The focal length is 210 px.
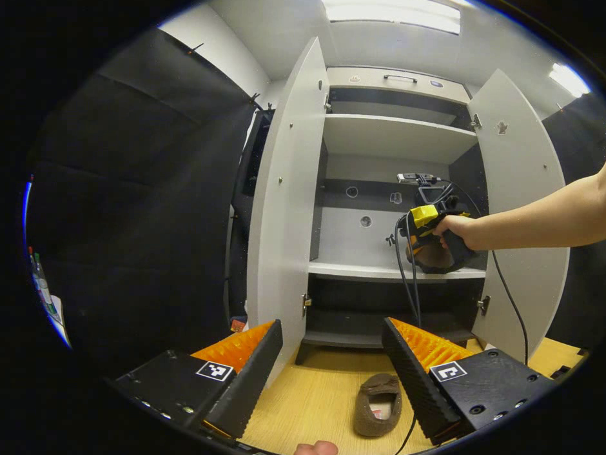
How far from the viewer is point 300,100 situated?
11.29 inches

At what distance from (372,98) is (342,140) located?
20.8cm

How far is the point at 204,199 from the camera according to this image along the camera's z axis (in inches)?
33.81

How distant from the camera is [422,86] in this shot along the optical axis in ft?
1.460

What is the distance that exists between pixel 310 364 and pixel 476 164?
2.632 feet

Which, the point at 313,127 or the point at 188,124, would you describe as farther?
the point at 188,124

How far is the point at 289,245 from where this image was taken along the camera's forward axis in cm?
31.7

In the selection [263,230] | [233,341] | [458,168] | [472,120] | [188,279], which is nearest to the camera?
[233,341]

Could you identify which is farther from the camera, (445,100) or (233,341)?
(445,100)

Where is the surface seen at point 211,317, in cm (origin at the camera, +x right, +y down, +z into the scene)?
(-50.6, 53.0, 92.4)

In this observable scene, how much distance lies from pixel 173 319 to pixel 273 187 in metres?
0.989

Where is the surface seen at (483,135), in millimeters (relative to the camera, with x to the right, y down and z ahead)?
(492, -306, 358)

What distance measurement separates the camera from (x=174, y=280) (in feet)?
2.550

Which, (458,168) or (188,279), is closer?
(458,168)

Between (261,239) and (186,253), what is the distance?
77.0 cm

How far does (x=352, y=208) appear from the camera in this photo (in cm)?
73.5

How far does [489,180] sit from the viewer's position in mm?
365

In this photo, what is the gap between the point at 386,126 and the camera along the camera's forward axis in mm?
500

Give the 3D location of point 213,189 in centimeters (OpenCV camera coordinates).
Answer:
(-42.3, -20.0, 89.1)

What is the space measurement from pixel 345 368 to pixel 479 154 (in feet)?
2.550

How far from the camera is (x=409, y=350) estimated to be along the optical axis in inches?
3.25

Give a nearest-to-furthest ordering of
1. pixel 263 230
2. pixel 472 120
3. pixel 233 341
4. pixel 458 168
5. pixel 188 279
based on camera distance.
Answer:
pixel 233 341 → pixel 263 230 → pixel 472 120 → pixel 458 168 → pixel 188 279

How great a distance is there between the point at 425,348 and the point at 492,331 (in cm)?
40.0
